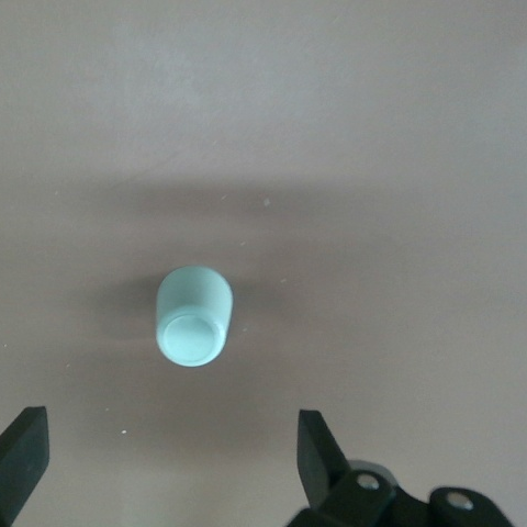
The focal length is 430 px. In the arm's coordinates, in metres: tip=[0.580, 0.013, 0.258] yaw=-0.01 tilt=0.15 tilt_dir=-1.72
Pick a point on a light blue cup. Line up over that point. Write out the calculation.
Light blue cup: pixel (194, 296)
Going straight down, the gripper lands at: (197, 255)
Offset right in the image ≈ -0.001 m
Offset up in the image ≈ -0.023 m
Image right, in the arm's axes = (cos(yaw), sin(yaw)) = (cos(-0.01), sin(-0.01)) = (1.000, -0.010)
Image up, in the arm's axes = (-sin(yaw), cos(yaw)) = (0.010, 1.000)
Move = offset right * image right + offset up * image up = -0.001 * (1.000, -0.010) + (-0.023) * (0.010, 1.000) = (-0.001, -0.023) m
Target = tip + move = (0.580, 0.013) + (-0.001, -0.023) = (0.579, -0.010) m
Length of the move = sqrt((-0.001)^2 + (-0.023)^2) = 0.023 m
Lined up to begin with (within 0.02 m)? 0.023 >= 0.02, so no
